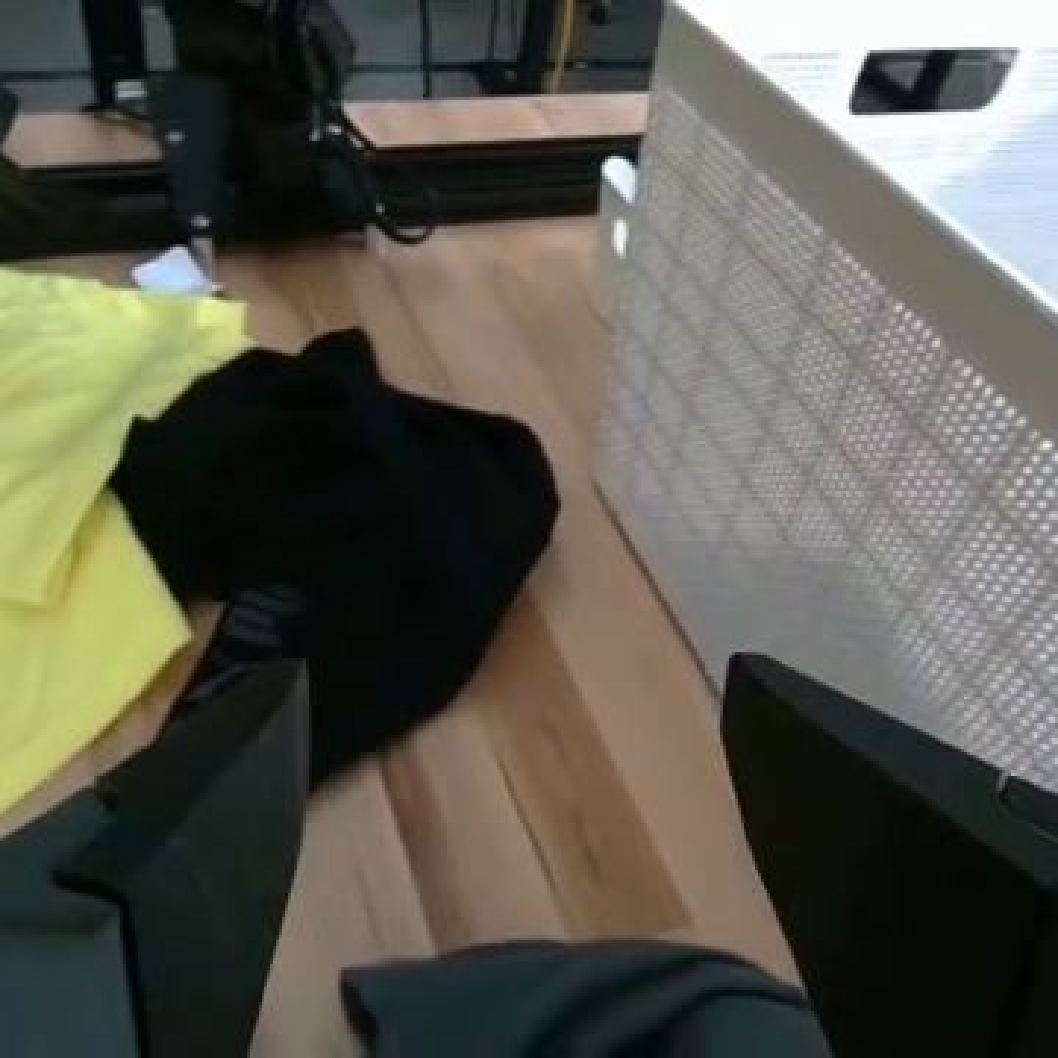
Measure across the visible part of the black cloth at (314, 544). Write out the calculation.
Physical size ≈ 16.6 cm
Endpoints: (130, 438), (487, 643)
Size in pixels = √((487 - 130)² + (643 - 438)²) = 412 px
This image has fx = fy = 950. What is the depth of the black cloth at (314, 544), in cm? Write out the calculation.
Distance = focal length · physical size / size in pixels = 950 · 16.6 / 412 = 38.3 cm
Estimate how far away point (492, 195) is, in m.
0.636
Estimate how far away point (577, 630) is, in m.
0.406
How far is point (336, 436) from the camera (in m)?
0.388
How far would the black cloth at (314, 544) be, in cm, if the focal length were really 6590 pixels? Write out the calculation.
Distance = focal length · physical size / size in pixels = 6590 · 16.6 / 412 = 265.5 cm
